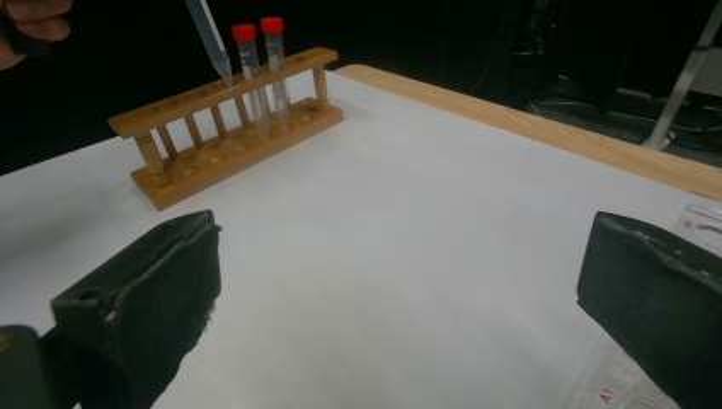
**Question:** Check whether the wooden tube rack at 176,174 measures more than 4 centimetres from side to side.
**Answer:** yes

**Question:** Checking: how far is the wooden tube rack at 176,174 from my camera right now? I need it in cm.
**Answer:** 36.9 centimetres

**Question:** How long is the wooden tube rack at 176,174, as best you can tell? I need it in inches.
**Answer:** 8.5 inches

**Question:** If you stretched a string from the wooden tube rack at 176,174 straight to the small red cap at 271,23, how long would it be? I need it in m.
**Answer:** 0.178 metres

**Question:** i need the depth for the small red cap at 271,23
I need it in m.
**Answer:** 0.363 metres

